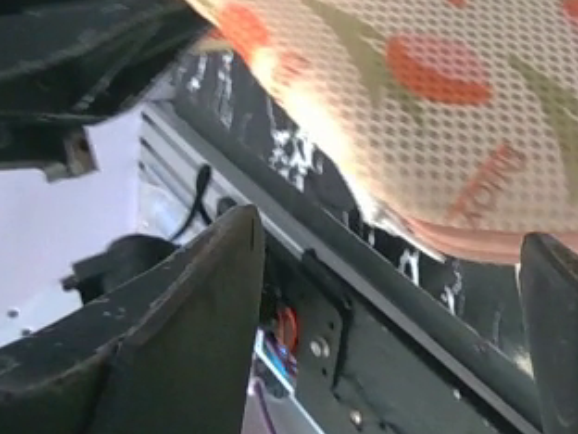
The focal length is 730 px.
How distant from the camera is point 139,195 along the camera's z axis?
0.851m

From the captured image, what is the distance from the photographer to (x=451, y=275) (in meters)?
0.418

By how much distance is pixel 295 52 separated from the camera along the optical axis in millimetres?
171

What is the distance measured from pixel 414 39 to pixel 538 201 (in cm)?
4.9

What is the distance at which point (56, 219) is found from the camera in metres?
0.827

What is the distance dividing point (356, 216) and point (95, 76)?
0.267 metres

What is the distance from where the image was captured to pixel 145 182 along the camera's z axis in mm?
834

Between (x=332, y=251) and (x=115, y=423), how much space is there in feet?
1.469

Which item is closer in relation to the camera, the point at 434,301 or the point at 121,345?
the point at 121,345

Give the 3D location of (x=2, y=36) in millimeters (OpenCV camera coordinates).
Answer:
(-81, -52, 215)

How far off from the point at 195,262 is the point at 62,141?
0.173 m

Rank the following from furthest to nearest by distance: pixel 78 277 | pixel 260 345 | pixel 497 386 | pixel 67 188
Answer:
pixel 67 188 → pixel 260 345 → pixel 78 277 → pixel 497 386

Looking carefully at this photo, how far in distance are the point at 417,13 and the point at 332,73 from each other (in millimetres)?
30

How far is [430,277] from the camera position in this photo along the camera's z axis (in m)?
0.434

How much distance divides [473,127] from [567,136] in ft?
0.074

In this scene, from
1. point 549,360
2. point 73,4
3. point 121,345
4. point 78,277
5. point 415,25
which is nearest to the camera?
point 121,345

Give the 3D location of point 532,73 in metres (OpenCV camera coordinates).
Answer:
(0.059, -0.035, 0.167)

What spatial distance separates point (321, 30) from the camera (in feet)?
0.572

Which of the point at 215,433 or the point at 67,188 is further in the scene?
the point at 67,188

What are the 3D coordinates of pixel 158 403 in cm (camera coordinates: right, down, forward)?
(-1.5, 2.2, 9.4)

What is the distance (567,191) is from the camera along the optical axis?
0.507 ft

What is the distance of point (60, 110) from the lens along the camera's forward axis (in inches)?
9.92

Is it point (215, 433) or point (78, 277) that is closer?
point (215, 433)
